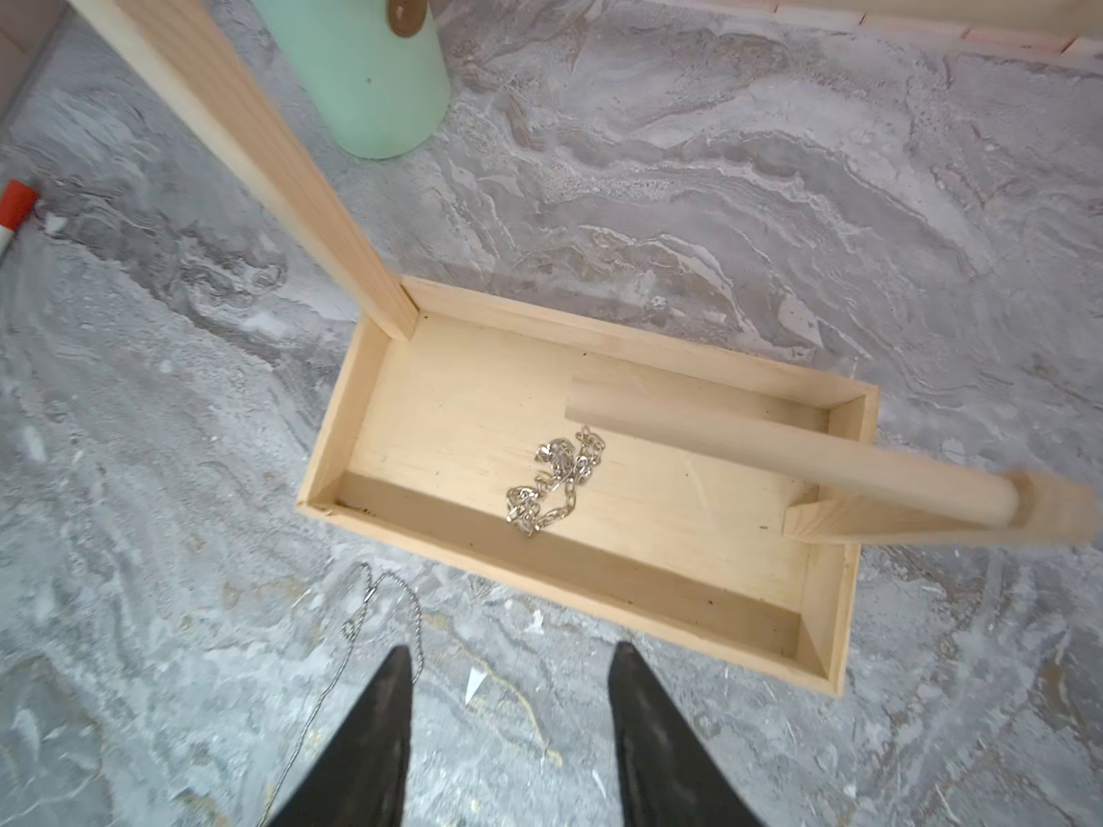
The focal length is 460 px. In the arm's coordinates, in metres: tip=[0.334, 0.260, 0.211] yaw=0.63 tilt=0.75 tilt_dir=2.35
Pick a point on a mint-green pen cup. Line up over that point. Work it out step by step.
Mint-green pen cup: at (373, 76)
Where the gripper would land: (556, 596)
Gap right in the image ~ -0.115 m
Gap up in the image ~ 0.305 m
Image right, in the arm's axes = (cos(yaw), sin(yaw)) = (cos(0.63), sin(0.63)) = (0.808, 0.589)
Image up, in the arm's axes = (-sin(yaw), cos(yaw)) = (-0.589, 0.808)
Move = gap right * image right + gap up * image up = -0.115 * (0.808, 0.589) + 0.305 * (-0.589, 0.808) = (-0.273, 0.179) m
New position = tip + move = (0.334, 0.260) + (-0.273, 0.179) = (0.061, 0.439) m
Length of the move = sqrt((-0.273)**2 + 0.179**2) = 0.326 m
Lined up already (within 0.02 m)? 0.326 >= 0.02, so no
